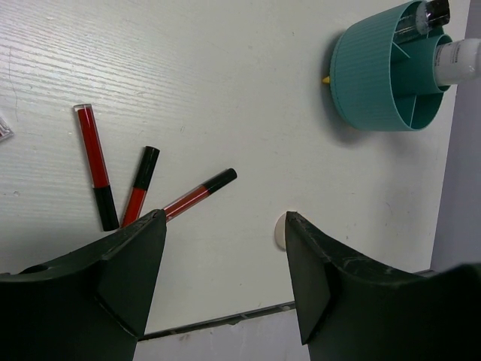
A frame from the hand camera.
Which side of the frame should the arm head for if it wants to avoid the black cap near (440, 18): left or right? left
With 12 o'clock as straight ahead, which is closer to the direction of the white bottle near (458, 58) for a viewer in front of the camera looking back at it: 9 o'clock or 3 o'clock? 9 o'clock
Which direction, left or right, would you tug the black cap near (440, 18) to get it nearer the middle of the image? left
